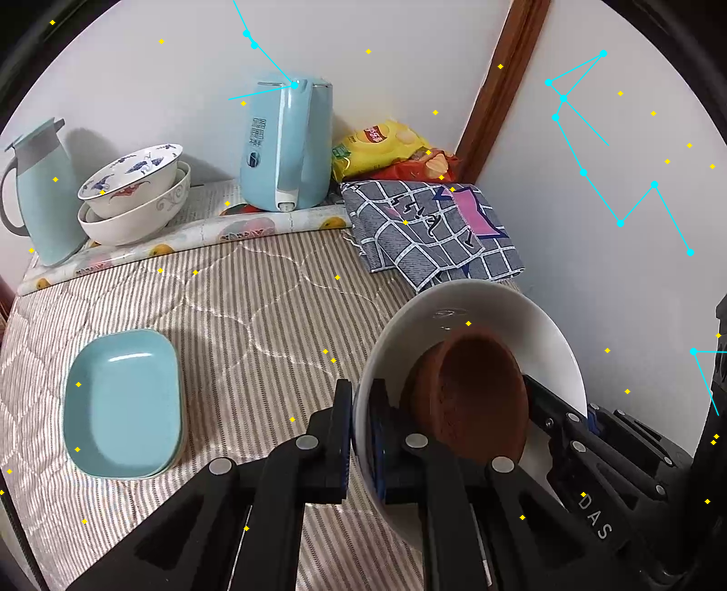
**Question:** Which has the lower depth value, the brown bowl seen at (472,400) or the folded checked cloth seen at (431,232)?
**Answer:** the brown bowl

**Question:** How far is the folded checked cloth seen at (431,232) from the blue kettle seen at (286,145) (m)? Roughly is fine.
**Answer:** 0.23 meters

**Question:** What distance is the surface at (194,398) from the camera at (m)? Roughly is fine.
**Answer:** 0.23 meters

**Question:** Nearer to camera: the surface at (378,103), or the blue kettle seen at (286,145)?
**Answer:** the blue kettle seen at (286,145)

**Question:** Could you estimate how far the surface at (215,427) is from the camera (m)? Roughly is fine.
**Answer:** 0.22 meters

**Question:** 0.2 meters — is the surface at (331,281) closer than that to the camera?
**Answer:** nope

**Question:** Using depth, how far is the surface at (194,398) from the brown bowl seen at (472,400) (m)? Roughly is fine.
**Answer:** 0.24 meters

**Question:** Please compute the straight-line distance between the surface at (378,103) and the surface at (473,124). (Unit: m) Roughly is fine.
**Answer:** 0.24 meters

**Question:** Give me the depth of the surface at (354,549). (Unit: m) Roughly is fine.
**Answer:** 0.18 meters

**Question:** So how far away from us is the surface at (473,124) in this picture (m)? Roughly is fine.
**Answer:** 0.50 meters

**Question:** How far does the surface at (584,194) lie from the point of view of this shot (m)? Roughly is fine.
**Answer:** 0.35 meters

